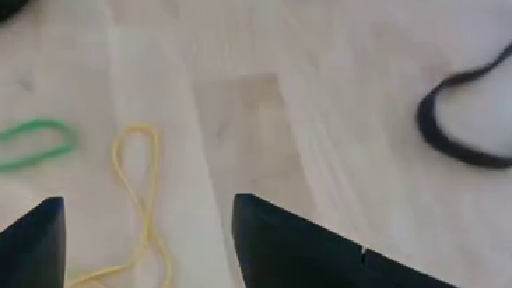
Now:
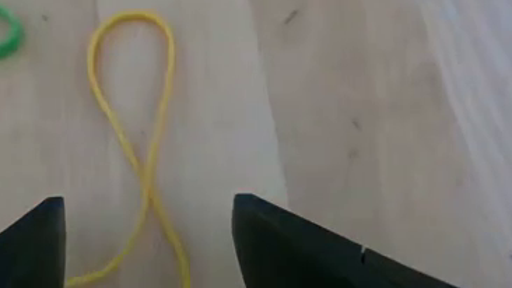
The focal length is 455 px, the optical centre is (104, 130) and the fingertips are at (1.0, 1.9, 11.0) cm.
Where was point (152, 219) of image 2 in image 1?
[151, 241]
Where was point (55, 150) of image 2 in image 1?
[97, 204]
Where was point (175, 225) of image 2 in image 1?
[165, 245]
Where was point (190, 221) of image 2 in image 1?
[172, 242]
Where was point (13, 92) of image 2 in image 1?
[72, 173]
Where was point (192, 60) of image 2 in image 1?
[168, 153]
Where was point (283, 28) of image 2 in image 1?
[217, 136]
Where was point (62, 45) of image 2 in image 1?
[97, 146]
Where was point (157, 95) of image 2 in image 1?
[150, 172]
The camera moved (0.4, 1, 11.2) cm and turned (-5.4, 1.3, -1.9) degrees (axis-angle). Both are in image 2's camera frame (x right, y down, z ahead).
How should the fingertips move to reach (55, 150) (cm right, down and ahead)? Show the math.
In image 1: (97, 204)
Lens distortion: small, but the point shifts too little to triangulate reliably
Depth by eye ≈ 12.7 cm
Right of the camera = (x - centre x) * depth / focal length = (55 - 104) * 12.7 / 455 = -1.4 cm
Down from the camera = (y - centre y) * depth / focal length = (150 - 130) * 12.7 / 455 = 0.6 cm
Offset = (right, down, depth) - fingertips = (-1.4, 0.6, 12.7) - (1.0, 1.9, 11.0) = (-2.4, -1.3, 1.7) cm
Would closing now pinch that exact spot? no
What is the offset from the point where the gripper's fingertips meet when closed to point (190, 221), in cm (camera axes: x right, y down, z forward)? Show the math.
In image 1: (172, 242)
Lens distortion: small
With the camera's turn undone = (172, 242) rotated by (5.4, -1.3, 1.9) degrees = (157, 199)
Parallax in x = 157 - 190 = -33 px
Pixels from centre = 157 - 104 = 53 px
Depth = (focal length * move right - pixels from centre * move ahead) / parallax = (455 * 0.4 - 53 * 11.2) / (-33) = (182 - 593.6) / (-33) = -411.6 / (-33) = 12.5 cm
Right of the camera = (x - centre x) * depth / focal length = (190 - 104) * 12.5 / 455 = 2.4 cm
Down from the camera = (y - centre y) * depth / focal length = (221 - 130) * 12.5 / 455 = 2.5 cm
Offset = (right, down, depth) - fingertips = (2.4, 2.5, 12.5) - (1.0, 1.9, 11.0) = (1.4, 0.6, 1.5) cm
Would closing now pinch that exact spot? maybe
